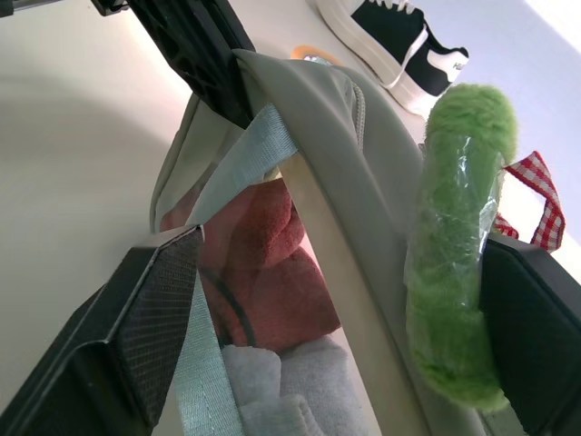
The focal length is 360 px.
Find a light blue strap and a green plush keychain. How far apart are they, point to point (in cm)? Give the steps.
Light blue strap: pixel (231, 168), depth ≈ 12.9 cm
Green plush keychain: pixel (458, 246), depth ≈ 7.3 cm
Difference in the image plane ≈ 6.0 cm
Depth difference = 12.9 - 7.3 = 5.6 cm
Distance = sqrt(difference in the image plane^2 + depth difference^2) = sqrt(6.0^2 + 5.6^2) = 8.2 cm
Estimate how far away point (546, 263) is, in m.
0.067
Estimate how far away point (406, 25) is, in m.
0.497
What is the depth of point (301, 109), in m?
0.114
